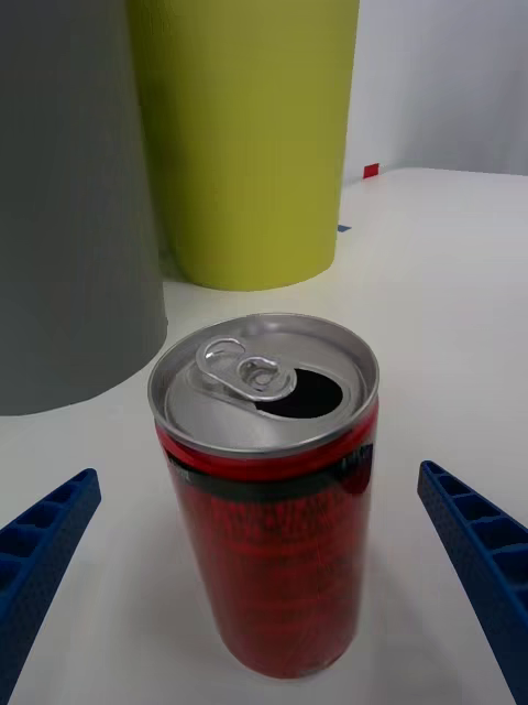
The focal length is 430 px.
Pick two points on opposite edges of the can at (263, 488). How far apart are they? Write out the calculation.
Real span ≈ 10.9 cm
Edge pixels: (263, 314), (263, 674)
Apparent span = 674 − 314 = 360 px
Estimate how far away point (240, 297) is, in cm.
37.3
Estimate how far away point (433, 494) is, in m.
0.13
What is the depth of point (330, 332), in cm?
11.3
